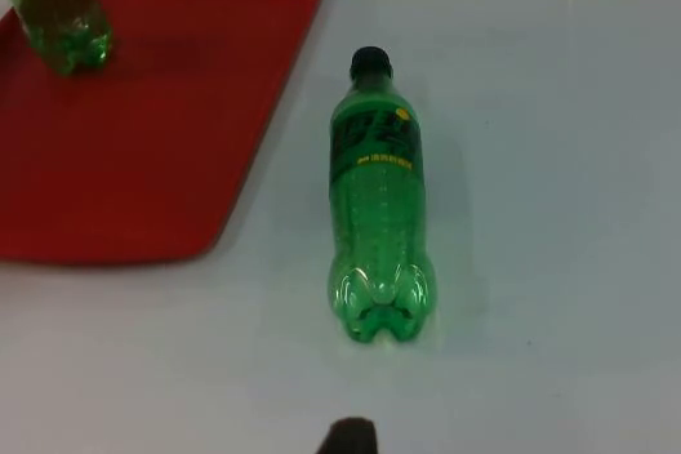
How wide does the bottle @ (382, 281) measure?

5.9 cm

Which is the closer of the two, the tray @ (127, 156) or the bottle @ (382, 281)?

the bottle

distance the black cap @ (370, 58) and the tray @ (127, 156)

18.9 cm

